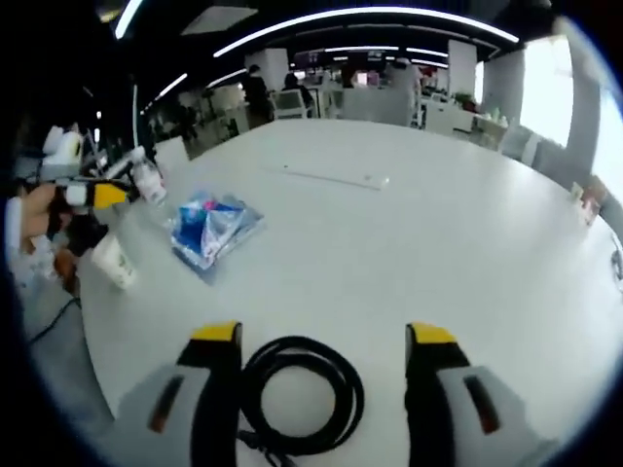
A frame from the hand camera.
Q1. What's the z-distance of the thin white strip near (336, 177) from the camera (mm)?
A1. roughly 408 millimeters

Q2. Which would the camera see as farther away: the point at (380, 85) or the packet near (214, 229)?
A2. the point at (380, 85)

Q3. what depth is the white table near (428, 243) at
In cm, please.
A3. roughly 25.4 centimeters

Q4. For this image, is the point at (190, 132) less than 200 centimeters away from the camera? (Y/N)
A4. N

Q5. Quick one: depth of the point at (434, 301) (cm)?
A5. roughly 19.1 centimeters

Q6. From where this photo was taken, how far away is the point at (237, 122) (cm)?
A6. roughly 368.0 centimeters

